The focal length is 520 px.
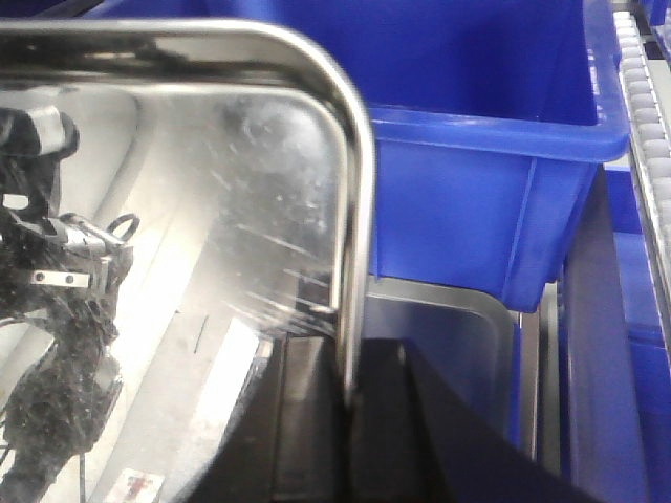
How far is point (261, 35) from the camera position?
12.6 centimetres

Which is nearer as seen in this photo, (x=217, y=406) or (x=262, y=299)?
(x=262, y=299)

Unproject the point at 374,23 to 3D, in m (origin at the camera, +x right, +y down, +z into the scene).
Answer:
(0.046, -0.247, 0.607)

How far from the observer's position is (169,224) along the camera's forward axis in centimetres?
16.0

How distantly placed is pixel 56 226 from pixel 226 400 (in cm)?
11.7

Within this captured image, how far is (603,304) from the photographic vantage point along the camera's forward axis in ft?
1.076

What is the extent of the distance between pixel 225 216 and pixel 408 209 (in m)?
0.226

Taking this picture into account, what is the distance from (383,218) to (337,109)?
0.243 m

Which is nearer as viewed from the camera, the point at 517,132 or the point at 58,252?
the point at 58,252

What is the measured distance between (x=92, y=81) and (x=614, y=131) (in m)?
0.244

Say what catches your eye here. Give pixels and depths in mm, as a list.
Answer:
- roller track (644, 137): 591 mm

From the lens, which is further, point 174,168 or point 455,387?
point 455,387

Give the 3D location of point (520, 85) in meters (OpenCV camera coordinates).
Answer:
(0.211, -0.171, 0.596)

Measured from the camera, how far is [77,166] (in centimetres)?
16.1

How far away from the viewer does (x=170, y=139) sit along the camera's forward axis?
0.151 metres

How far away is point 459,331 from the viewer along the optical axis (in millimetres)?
394

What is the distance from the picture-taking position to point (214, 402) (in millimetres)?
237

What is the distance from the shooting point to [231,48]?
0.431 feet
